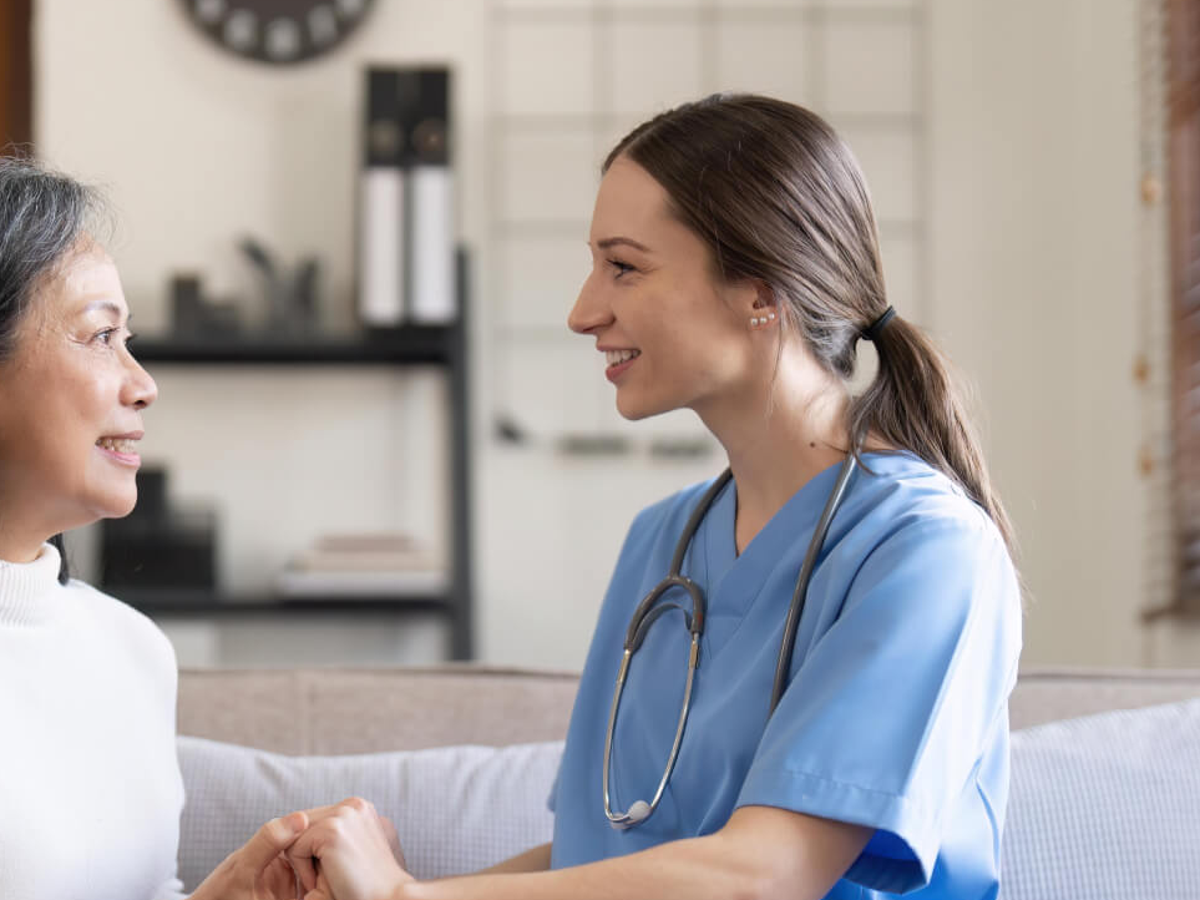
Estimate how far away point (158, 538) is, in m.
3.57
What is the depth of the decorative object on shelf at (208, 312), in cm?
362.3
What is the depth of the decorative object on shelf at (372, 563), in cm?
354.7
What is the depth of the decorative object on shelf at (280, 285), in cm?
366.6
